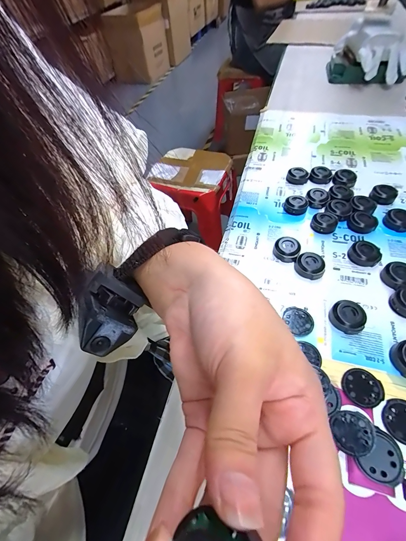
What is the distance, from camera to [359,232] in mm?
314

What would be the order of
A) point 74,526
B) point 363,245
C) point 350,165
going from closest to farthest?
point 74,526 < point 363,245 < point 350,165

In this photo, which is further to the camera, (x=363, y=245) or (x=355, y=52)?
(x=355, y=52)

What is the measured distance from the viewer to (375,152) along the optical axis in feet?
1.375

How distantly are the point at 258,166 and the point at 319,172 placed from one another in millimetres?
94

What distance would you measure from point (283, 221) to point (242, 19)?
1768 mm

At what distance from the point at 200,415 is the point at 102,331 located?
0.246ft

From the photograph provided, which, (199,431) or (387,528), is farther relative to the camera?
(387,528)

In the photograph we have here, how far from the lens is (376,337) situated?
0.773 feet

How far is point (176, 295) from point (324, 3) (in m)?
1.624

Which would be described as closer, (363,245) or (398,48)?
(363,245)

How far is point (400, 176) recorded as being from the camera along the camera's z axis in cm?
37.6

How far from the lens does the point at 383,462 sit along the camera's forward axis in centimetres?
18.0

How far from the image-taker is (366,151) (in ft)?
1.381

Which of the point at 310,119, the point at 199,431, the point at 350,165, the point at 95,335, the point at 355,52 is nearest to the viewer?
the point at 199,431

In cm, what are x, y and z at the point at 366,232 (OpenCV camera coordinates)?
(19.6, -4.5, 31.3)

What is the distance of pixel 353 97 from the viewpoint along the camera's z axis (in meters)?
0.597

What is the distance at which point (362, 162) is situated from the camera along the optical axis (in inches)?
15.74

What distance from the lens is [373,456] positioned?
0.182 meters

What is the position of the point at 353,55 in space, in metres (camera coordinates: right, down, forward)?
(0.328, -0.469, 0.568)

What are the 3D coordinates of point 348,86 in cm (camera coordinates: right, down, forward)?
(33.0, -41.8, 59.2)

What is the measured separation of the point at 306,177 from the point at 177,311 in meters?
0.332

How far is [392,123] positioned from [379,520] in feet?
1.820
